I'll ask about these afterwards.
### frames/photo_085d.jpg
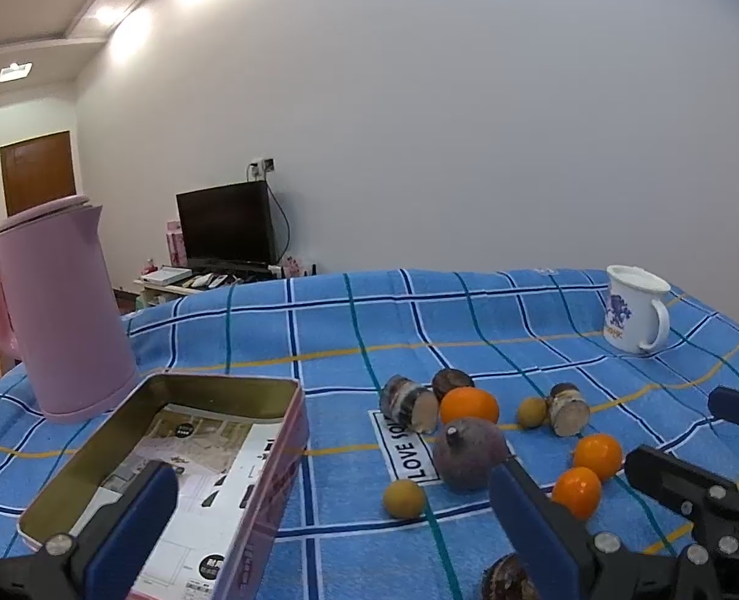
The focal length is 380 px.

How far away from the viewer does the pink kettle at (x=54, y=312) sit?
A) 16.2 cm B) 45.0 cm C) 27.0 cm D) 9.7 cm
C
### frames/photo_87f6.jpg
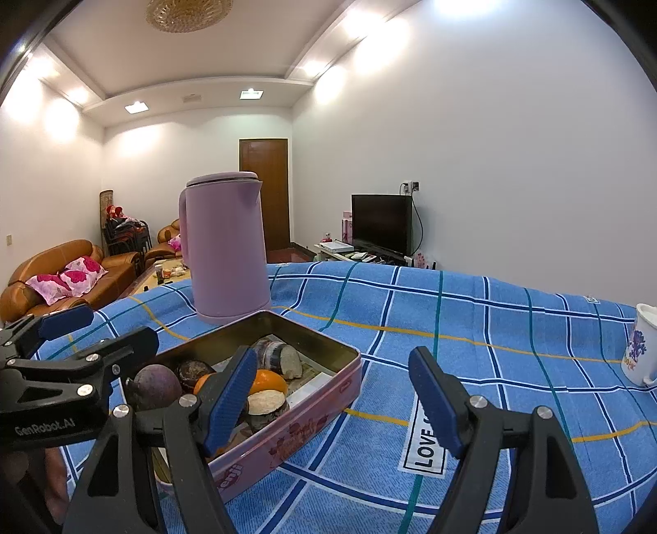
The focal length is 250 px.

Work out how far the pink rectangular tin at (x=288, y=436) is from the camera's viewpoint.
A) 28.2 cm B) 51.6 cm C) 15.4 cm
C
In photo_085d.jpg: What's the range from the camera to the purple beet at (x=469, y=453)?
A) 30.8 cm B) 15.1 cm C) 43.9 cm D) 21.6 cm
D
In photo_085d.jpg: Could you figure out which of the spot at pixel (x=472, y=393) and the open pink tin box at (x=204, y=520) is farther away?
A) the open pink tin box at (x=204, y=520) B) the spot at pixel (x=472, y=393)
B
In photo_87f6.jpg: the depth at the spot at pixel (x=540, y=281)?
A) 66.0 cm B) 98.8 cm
B
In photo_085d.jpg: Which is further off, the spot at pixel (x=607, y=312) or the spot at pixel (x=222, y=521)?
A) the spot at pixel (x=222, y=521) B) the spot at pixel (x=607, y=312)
B
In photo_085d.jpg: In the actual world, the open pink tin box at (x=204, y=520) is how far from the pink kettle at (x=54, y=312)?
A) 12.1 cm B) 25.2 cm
B
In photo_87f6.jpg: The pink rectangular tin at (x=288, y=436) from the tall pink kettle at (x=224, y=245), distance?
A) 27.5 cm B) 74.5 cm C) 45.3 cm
A
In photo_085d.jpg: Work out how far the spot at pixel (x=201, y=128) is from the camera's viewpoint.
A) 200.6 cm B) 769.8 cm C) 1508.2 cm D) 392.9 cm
A
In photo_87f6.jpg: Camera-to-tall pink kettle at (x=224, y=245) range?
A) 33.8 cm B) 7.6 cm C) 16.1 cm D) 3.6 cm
A
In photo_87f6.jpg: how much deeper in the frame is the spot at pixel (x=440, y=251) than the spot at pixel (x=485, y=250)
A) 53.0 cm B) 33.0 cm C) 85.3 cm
B
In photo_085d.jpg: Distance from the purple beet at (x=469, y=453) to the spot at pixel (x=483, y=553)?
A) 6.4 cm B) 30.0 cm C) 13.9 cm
A
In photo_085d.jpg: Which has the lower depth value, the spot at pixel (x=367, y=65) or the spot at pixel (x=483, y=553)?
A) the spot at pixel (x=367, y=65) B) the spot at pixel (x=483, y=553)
B
